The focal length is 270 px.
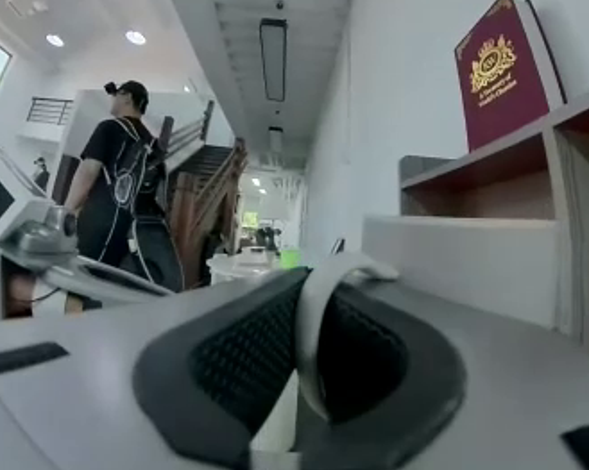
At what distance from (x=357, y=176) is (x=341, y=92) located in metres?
0.967

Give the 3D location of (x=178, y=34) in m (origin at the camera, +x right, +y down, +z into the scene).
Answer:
(-1.523, -2.335, 2.570)

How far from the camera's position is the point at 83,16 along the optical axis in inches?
86.44

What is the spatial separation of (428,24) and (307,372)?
78.1cm

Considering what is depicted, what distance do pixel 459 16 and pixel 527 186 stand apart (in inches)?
15.60

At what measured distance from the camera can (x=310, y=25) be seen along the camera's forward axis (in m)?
1.808

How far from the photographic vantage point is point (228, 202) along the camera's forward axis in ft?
12.235

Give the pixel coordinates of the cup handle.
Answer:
(310,318)

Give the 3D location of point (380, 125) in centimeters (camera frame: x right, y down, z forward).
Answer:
(33.2, -40.5, 94.0)

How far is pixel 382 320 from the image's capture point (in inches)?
3.36

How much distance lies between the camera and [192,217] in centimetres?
249.2

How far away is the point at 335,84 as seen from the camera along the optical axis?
84.43 inches

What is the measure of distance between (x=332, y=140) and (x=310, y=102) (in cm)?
141.0

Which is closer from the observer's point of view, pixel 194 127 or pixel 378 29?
pixel 378 29

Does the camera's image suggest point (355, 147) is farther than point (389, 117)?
Yes

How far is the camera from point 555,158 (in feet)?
0.477

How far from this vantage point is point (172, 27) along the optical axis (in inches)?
96.10

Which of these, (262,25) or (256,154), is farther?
(256,154)
